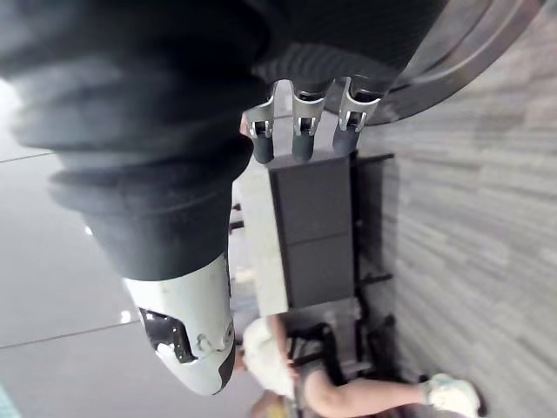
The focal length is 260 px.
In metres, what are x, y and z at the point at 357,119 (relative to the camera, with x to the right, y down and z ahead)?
(0.045, -0.052, 0.138)

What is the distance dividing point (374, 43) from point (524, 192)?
89.2 cm

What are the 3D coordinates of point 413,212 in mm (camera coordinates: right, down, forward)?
(633, -27, 1166)

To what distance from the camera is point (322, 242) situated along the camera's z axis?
1.255 m

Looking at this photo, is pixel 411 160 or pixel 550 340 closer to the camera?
pixel 550 340

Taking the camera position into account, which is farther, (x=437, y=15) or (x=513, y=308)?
(x=513, y=308)

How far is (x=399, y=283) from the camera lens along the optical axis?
1403 millimetres

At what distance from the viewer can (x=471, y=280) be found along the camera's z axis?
92.1 cm

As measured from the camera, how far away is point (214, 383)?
0.373 ft

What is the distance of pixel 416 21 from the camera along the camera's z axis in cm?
6.8

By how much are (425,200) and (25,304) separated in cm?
223.4

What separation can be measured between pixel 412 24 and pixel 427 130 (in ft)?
3.641

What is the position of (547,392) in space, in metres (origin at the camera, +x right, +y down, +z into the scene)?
(0.773, 0.485, 0.701)

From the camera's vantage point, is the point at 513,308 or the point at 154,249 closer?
the point at 154,249

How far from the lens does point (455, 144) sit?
34.50 inches

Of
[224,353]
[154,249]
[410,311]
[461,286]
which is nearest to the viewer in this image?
[154,249]

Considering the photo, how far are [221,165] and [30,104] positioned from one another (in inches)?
1.48

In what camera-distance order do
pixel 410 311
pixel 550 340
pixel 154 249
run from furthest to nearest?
pixel 410 311 → pixel 550 340 → pixel 154 249

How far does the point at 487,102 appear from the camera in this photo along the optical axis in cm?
73.7

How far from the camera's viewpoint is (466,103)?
2.640 ft

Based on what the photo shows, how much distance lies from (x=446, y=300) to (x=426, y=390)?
0.404 metres

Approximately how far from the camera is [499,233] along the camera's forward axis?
78.1cm

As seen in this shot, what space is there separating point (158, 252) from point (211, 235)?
1.5 cm
